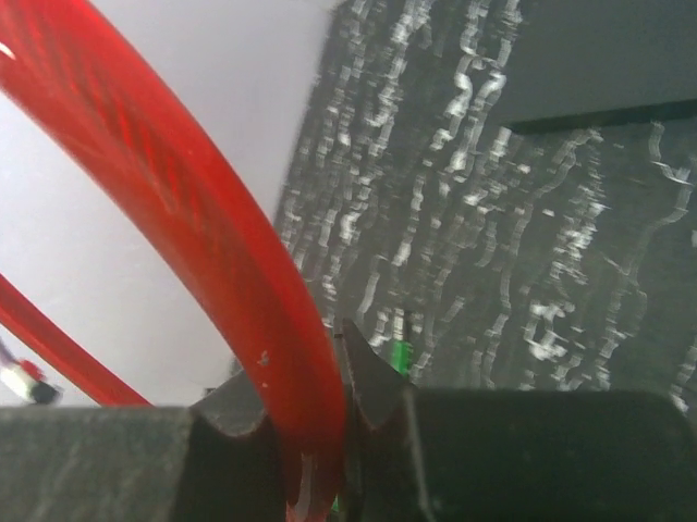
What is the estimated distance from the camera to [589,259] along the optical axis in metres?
0.330

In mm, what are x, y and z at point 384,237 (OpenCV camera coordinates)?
(40, -26, 536)

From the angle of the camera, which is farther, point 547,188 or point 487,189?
point 487,189

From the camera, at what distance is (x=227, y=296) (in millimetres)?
62

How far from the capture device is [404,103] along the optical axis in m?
0.561

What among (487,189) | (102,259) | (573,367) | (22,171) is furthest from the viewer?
(102,259)

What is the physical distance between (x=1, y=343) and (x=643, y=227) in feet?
2.809

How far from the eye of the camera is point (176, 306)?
840 millimetres

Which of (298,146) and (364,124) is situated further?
(298,146)

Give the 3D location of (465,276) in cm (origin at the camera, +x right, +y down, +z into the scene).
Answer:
(10.2, 1.4, 42.2)

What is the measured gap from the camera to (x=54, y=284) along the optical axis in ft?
2.422

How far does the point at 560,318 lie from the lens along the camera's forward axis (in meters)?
0.339

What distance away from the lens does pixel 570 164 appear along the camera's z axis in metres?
0.360

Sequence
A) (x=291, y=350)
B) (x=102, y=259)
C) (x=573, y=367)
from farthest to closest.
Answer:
1. (x=102, y=259)
2. (x=573, y=367)
3. (x=291, y=350)

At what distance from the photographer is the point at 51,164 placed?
69.8cm

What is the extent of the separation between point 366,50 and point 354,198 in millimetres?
226

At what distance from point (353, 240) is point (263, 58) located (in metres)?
0.422

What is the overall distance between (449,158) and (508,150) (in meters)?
0.071

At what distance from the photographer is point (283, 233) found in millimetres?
774

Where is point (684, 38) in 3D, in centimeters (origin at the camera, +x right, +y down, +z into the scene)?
(19.8, -13.1, 28.7)

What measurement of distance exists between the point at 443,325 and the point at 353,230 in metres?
0.208

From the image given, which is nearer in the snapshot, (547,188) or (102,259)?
(547,188)

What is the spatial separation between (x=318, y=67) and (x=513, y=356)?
2.040 feet
